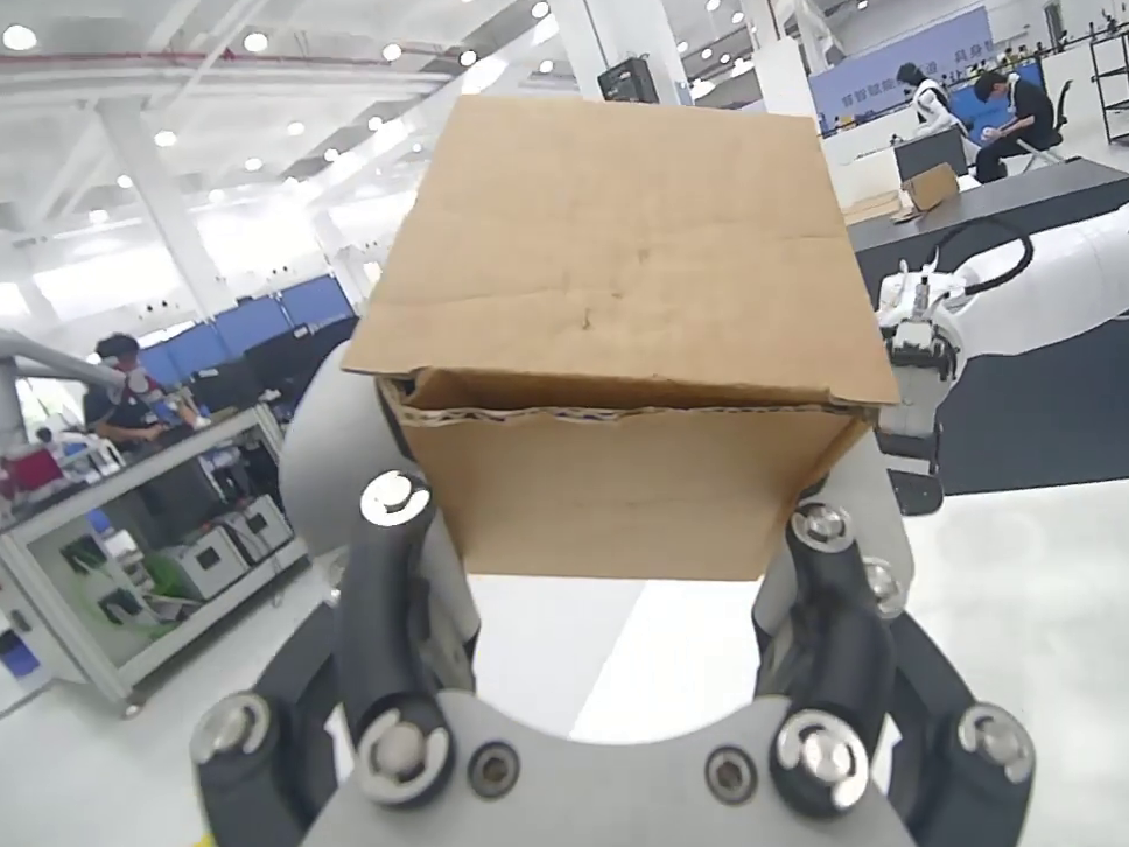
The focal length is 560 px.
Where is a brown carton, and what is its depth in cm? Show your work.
Pixel: (616, 335)
Endpoints: (357, 330), (882, 348)
Apparent size = √((882 - 357)² + (348 - 330)²) = 525 px
Real size ≈ 8.0 cm
Distance = focal length · real size / apparent size = 560 · 8.0 / 525 = 8.5 cm
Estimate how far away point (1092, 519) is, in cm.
56.1
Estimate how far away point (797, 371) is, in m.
0.081
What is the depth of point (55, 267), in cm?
564.9
